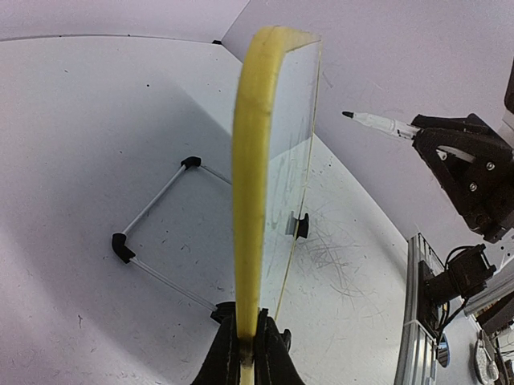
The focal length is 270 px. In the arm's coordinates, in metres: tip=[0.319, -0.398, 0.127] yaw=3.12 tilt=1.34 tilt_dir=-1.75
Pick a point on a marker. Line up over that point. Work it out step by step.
Marker: pixel (379, 123)
Spot straight below the gripper: (154, 363)
Gap right in the picture ≈ 0.053 m
Gap up in the picture ≈ 0.111 m
Picture right, in the arm's axes = (cos(yaw), sin(yaw)) = (cos(3.12), sin(3.12)) = (-1.000, 0.022)
Picture up, in the arm's axes = (-sin(yaw), cos(yaw)) = (-0.022, -1.000)
Move = gap right × picture right + gap up × picture up = 0.053 × (-1.000, 0.022) + 0.111 × (-0.022, -1.000) = (-0.055, -0.110) m
Goal = tip + move = (0.319, -0.398) + (-0.055, -0.110) = (0.264, -0.508) m
Length of the move = √((-0.055)² + (-0.110)²) = 0.123 m
Already lined up (within 0.02 m)? 0.123 ≥ 0.02, so no
